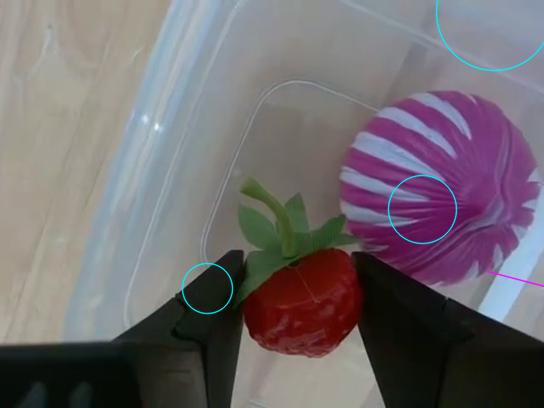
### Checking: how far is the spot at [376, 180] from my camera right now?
~103 mm.

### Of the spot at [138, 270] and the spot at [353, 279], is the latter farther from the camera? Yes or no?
No.

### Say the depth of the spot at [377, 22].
~123 mm.

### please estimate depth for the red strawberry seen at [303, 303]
~85 mm.

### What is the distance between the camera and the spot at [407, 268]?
~104 mm.

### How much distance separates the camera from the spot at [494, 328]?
~62 mm.

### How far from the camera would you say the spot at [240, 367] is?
~142 mm.

